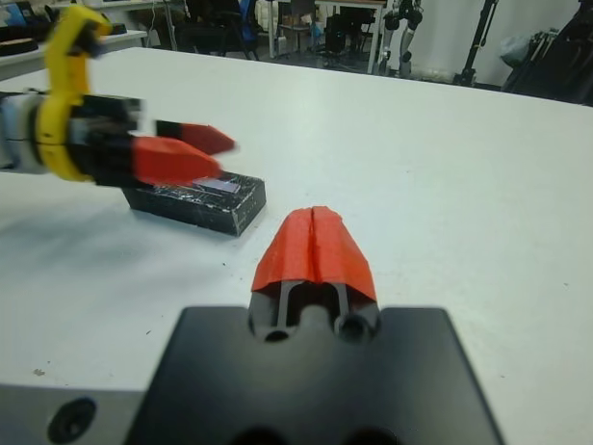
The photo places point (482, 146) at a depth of 36.9 centimetres.
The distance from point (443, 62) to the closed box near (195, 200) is 358.4 centimetres.
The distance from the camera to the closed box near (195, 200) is 23.1 centimetres.
